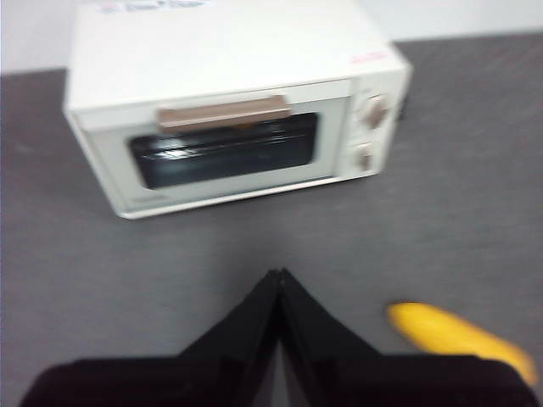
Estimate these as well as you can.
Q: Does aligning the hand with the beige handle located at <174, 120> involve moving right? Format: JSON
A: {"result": false}
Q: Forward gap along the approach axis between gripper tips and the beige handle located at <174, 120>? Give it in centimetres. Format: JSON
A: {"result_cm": 28.0}
